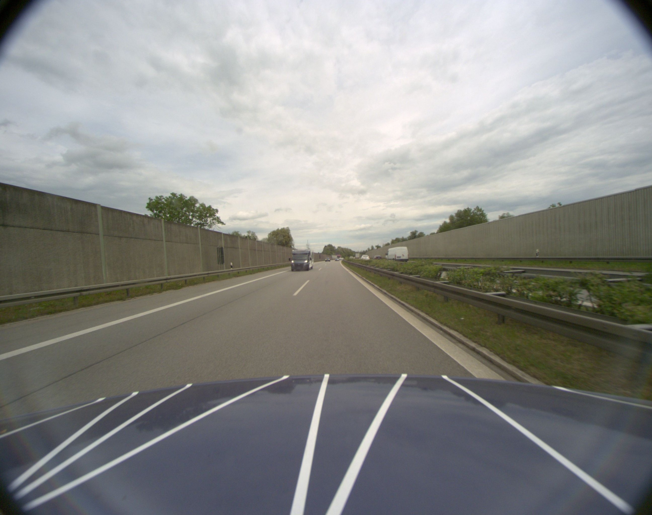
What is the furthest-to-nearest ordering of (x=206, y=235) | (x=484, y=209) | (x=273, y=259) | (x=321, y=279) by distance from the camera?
(x=484, y=209) → (x=273, y=259) → (x=206, y=235) → (x=321, y=279)

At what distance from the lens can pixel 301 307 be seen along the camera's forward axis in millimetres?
7783

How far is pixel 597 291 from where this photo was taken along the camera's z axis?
11.2 feet

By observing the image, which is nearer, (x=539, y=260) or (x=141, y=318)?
(x=141, y=318)

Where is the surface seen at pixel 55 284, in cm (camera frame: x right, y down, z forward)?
(-1035, 94, 872)

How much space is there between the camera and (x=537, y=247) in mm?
19419

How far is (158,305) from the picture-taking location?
8716mm

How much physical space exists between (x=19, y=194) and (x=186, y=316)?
24.7 ft

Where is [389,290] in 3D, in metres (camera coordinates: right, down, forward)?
(2.61, 1.28, 9.69)

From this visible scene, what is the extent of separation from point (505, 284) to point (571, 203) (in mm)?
18446

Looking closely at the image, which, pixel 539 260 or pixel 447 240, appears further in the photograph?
pixel 447 240

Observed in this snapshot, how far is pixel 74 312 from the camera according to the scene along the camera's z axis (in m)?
7.65

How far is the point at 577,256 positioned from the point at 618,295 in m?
18.8

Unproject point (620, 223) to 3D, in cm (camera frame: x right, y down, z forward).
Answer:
(1760, -216, 1373)

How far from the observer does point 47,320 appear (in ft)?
22.5

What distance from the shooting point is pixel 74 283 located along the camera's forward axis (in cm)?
937

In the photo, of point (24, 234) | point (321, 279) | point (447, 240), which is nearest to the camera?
point (24, 234)

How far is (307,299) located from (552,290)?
707 cm

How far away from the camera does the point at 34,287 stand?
8105 mm

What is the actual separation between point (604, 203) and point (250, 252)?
31.6 m

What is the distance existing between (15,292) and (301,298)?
375 inches

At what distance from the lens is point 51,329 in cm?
587

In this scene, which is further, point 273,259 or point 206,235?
point 273,259
